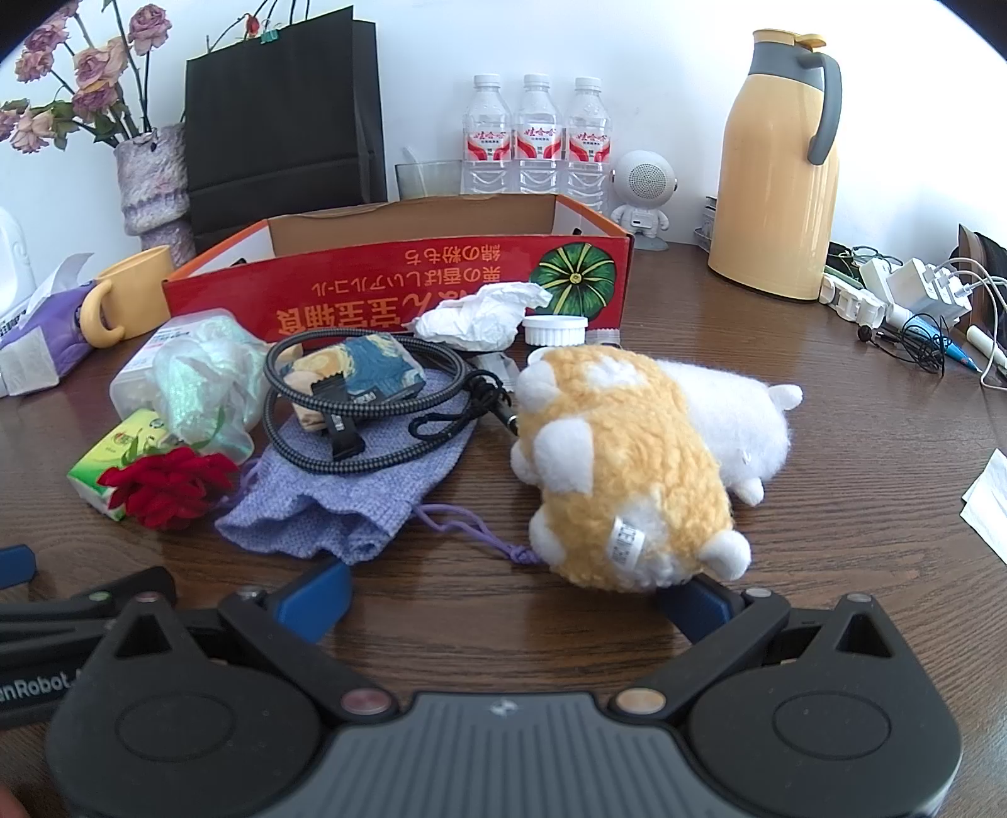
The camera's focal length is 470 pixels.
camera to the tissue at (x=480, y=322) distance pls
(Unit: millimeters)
255 mm
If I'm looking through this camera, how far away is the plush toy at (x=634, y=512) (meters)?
0.102 m
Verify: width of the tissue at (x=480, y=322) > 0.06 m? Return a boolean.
false
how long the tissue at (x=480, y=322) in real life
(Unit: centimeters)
7.2 cm
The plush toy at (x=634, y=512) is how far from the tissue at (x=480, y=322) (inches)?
7.1 in
